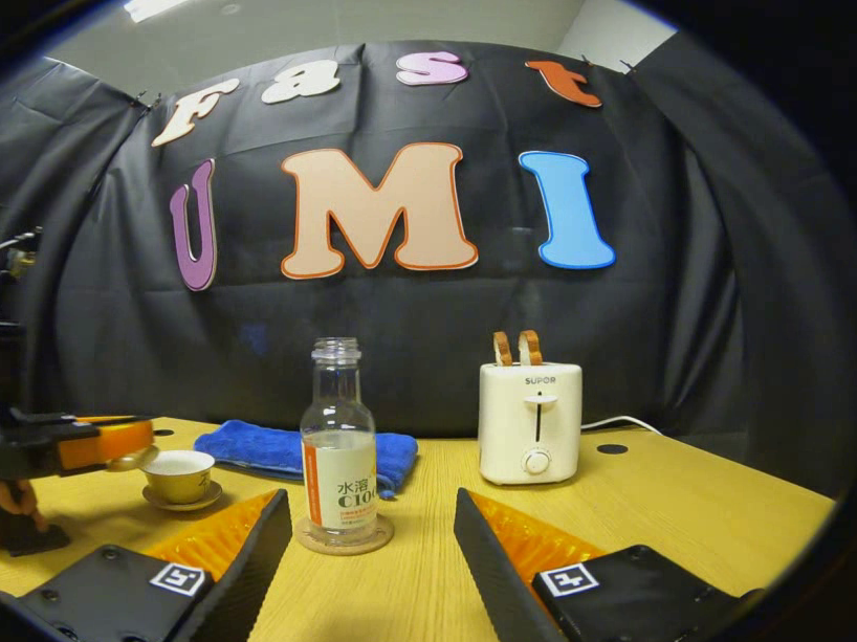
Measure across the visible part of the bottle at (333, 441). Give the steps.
Physical size ≈ 6.1 cm
Endpoints: (301, 443), (374, 439)
Size in the image = √((374 - 301)² + (443 - 439)²) = 73 px
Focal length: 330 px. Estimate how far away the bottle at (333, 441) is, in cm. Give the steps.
Depth = focal length · physical size / size in the image = 330 · 6.1 / 73 = 27.6 cm
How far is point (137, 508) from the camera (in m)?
0.28
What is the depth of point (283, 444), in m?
0.50
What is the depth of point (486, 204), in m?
0.58
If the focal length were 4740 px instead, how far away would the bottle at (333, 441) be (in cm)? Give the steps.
Depth = focal length · physical size / size in the image = 4740 · 6.1 / 73 = 396.1 cm
